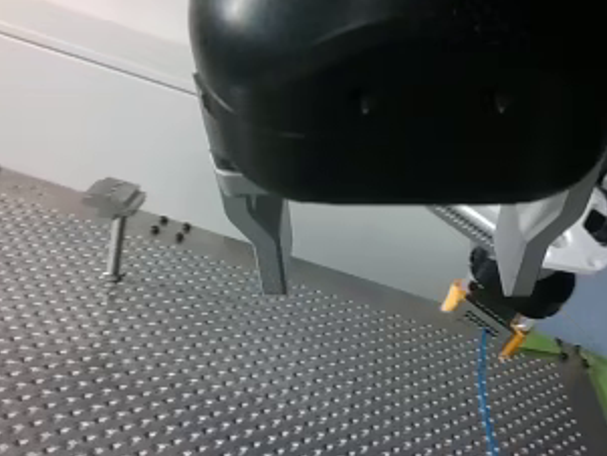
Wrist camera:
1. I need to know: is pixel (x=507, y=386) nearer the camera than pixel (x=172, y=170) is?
Yep
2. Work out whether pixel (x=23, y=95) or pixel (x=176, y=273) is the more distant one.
pixel (x=23, y=95)
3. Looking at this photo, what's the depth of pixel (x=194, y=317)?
That's 0.63 m.
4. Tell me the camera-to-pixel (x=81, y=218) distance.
Maybe 0.74 m.
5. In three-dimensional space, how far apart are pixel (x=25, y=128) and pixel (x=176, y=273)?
Around 0.76 m.
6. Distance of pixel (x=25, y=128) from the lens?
It's about 1.28 m away.
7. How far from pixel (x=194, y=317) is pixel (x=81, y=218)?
Looks like 0.21 m.
